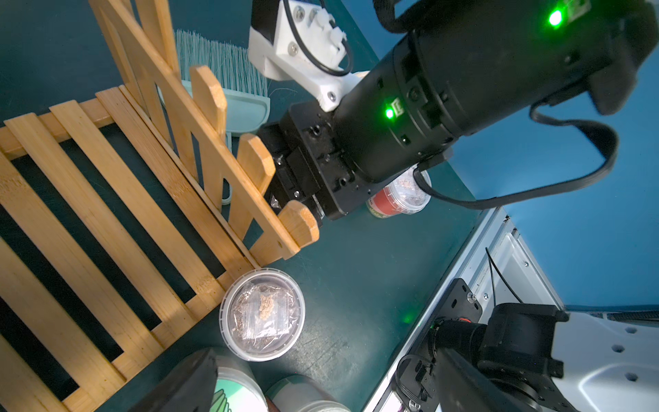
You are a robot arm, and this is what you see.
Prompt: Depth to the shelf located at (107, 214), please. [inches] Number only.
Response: 7.6

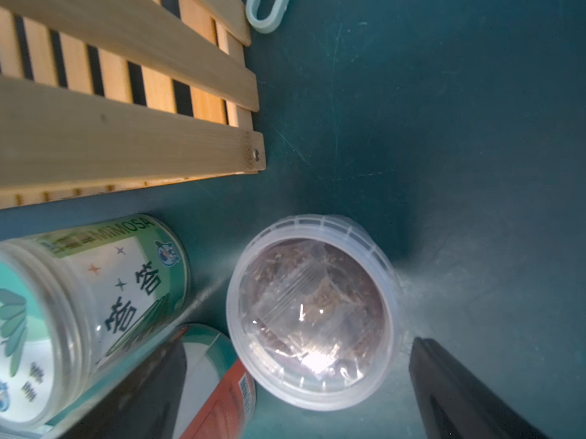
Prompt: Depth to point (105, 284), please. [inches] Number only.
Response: 5.5

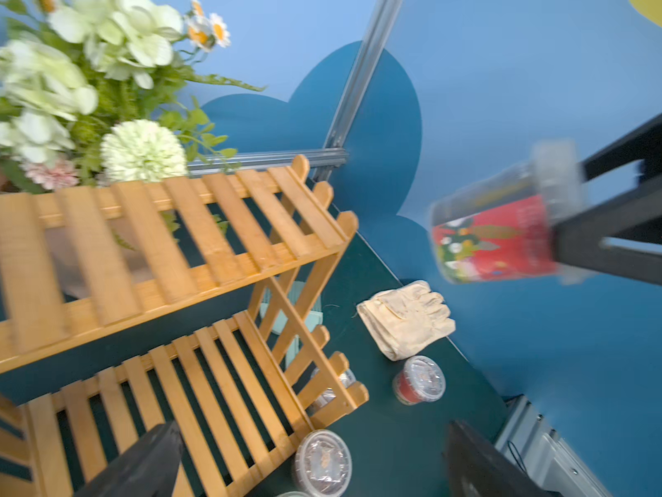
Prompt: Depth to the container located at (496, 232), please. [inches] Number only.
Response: 5.8

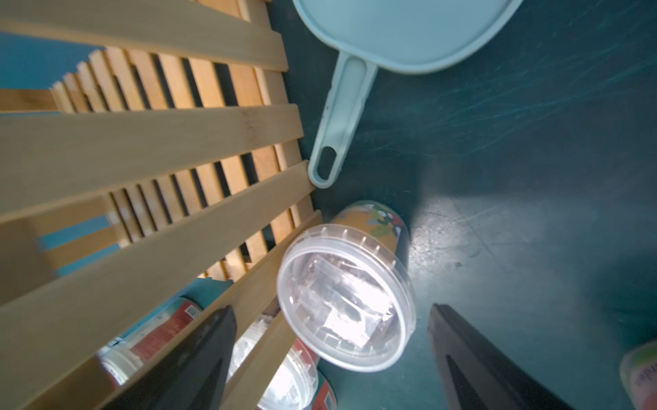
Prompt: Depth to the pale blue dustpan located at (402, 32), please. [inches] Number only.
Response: 4.6

